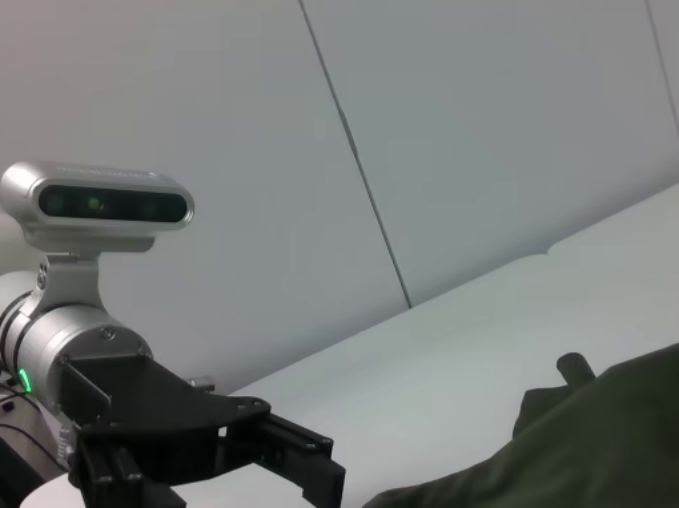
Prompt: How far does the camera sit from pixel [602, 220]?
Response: 967 mm.

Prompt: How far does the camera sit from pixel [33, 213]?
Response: 421 mm.

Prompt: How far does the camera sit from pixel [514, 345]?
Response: 711 mm.

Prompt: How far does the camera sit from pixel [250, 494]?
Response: 625 mm.

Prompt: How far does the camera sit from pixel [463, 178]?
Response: 914 mm.

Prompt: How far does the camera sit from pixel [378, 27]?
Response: 846 mm.

